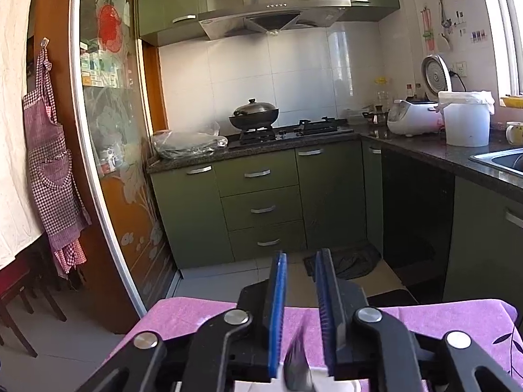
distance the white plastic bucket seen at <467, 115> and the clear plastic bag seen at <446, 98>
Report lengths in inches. 4.4 in
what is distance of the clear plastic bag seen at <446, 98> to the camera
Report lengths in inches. 40.2 in
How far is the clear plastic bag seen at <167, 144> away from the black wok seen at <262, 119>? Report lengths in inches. 23.9 in
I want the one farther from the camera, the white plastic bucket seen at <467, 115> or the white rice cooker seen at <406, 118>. the white rice cooker
